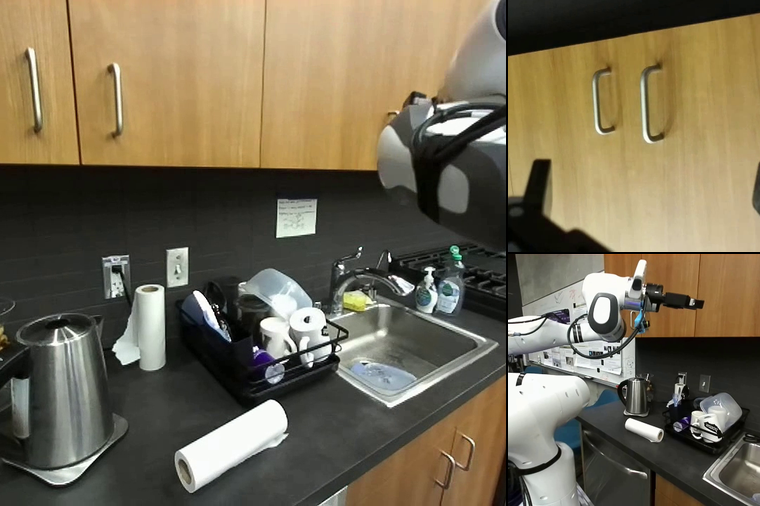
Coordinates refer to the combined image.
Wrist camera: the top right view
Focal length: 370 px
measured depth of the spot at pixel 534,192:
0.124 metres
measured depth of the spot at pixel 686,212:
0.536 metres
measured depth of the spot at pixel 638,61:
0.552 metres
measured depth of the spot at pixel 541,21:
1.213 metres
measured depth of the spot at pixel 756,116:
0.442 metres
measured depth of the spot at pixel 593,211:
0.684 metres
